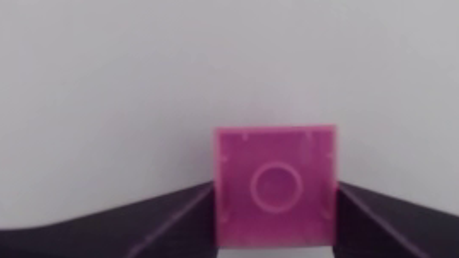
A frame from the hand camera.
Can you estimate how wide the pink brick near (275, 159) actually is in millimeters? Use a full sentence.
The physical width of the pink brick near (275, 159) comes out to 31 mm.
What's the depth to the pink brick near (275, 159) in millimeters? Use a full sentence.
The camera depth at the pink brick near (275, 159) is 97 mm.
